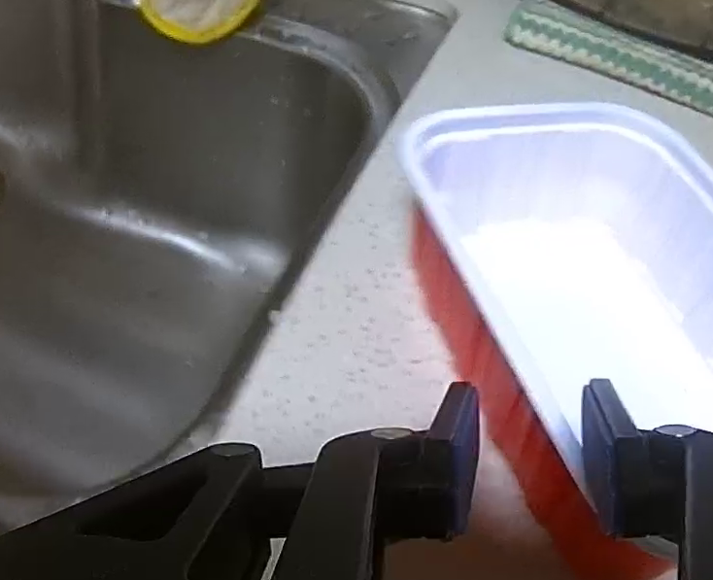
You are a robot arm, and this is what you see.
Query: What's farther from the viewpoint: the point at (391, 353) or the point at (71, 6)? Answer in JSON.
Result: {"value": "point at (71, 6)"}
Query: Estimate how far from the lens the point at (54, 179) is. Answer in cm. Answer in JSON.
Result: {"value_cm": 57.8}
Query: Tell me the distance from the viewpoint to the point at (405, 197). Answer in cm. Answer in JSON.
Result: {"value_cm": 30.2}
Query: Work out how far the point at (42, 222) is from the camera's viewpoint. Answer in cm. Answer in JSON.
Result: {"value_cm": 55.8}
Query: Which is further off, the point at (493, 136) or the point at (139, 332)? Answer in JSON.
Result: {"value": "point at (139, 332)"}
Query: Find the distance between the point at (391, 353) and the point at (54, 179). Answer in cm. Answer in JSON.
Result: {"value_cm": 44.3}
